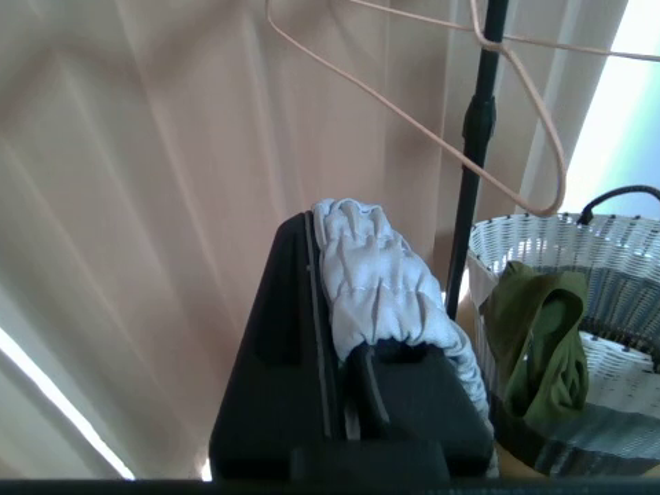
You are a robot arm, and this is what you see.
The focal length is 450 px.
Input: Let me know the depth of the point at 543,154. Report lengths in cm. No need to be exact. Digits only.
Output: 120
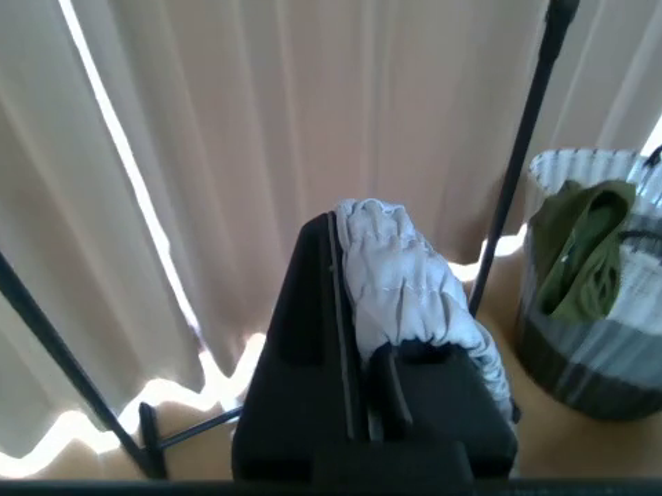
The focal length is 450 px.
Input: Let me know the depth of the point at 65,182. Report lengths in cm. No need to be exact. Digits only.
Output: 63
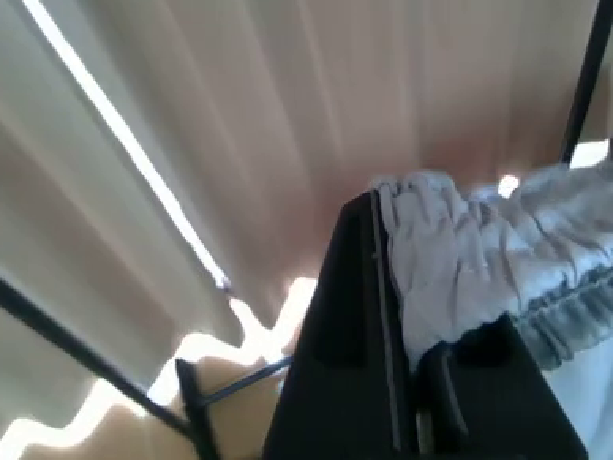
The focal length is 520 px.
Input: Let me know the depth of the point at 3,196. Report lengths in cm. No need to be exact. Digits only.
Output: 68
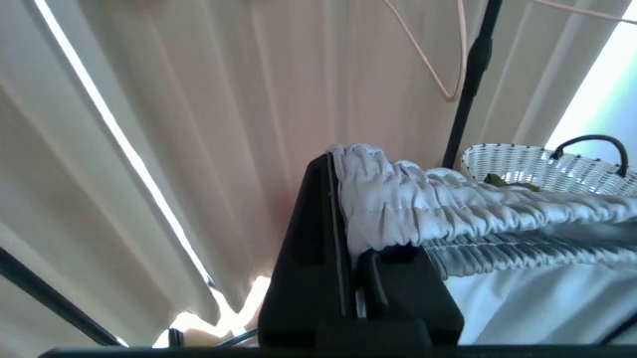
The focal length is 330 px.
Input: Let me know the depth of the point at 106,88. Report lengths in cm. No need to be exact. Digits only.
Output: 46
